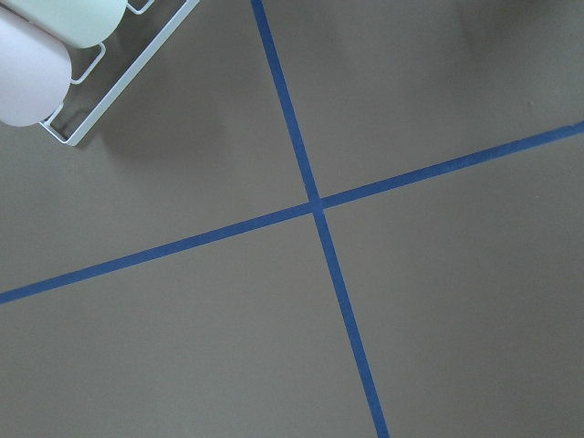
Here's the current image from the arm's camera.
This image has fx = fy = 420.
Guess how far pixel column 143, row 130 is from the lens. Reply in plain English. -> Somewhere near 39.0 cm.
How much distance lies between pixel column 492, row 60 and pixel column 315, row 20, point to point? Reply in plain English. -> Around 15.9 cm.
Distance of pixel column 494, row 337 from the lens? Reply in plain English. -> Around 36.6 cm.
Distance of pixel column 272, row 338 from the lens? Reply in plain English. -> Maybe 37.9 cm.
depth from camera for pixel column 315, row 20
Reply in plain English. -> I'd estimate 38.0 cm.
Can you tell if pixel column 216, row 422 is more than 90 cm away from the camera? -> No
